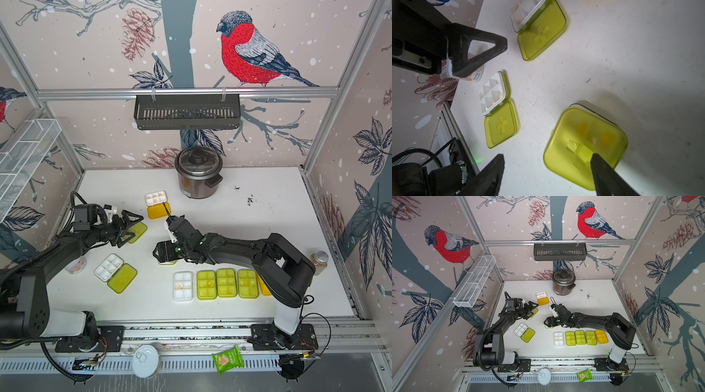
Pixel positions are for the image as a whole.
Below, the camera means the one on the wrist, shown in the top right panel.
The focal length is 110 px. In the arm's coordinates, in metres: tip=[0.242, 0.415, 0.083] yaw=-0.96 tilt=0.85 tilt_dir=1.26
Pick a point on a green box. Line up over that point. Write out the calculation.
Green box: at (585, 146)
Spot straight below the gripper: (576, 144)
Gap right in the image ≈ 0.018 m
Gap up in the image ≈ 0.005 m
Image right, in the arm's axes = (cos(yaw), sin(yaw)) = (cos(-0.96), sin(-0.96)) = (0.574, -0.819)
Image up, in the arm's axes = (-sin(yaw), cos(yaw)) = (0.819, 0.574)
Move = gap right × image right + gap up × image up = 0.018 × (0.574, -0.819) + 0.005 × (0.819, 0.574) = (0.014, -0.012) m
Target = tip + move = (0.242, 0.415) + (0.014, -0.012) = (0.256, 0.403) m
Length of the move = √(0.014² + (-0.012)²) = 0.018 m
Lined up already (within 0.02 m)? 0.018 < 0.02, so yes
